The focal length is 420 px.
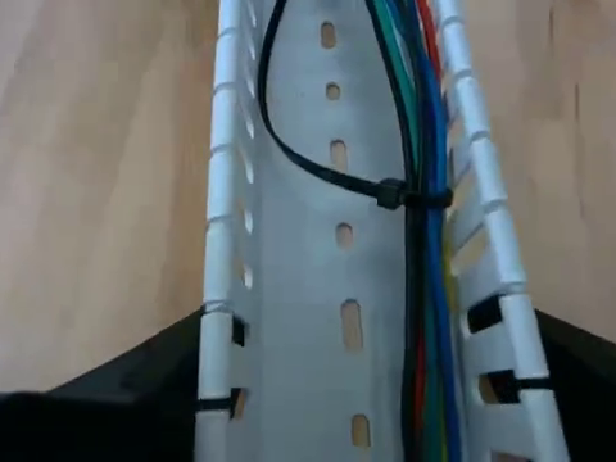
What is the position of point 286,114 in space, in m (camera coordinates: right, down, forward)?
(-0.006, -0.036, 0.129)

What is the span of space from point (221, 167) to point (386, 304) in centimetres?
5.7

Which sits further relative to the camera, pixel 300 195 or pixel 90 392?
pixel 300 195

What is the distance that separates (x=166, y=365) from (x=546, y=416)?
64 millimetres

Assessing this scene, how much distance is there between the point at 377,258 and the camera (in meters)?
0.117

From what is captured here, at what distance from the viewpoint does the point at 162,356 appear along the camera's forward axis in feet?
0.229

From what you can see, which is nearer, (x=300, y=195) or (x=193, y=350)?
(x=193, y=350)

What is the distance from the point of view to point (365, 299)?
114 millimetres

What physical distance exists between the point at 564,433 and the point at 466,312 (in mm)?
30

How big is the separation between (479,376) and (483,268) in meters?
0.024

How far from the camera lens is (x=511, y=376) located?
0.077 meters

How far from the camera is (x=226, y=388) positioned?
7.7cm

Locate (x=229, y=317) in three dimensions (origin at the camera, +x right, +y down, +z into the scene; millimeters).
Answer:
(-15, 17, 81)

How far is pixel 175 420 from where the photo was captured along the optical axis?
6.3 cm

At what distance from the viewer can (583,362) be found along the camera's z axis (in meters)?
0.066

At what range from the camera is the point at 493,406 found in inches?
3.15

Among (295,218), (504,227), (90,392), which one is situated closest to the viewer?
(90,392)

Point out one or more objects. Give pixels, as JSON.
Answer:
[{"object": "thin dark ziptie", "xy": [390, 194]}, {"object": "long white slotted channel", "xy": [324, 257]}, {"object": "cables", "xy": [419, 257]}]
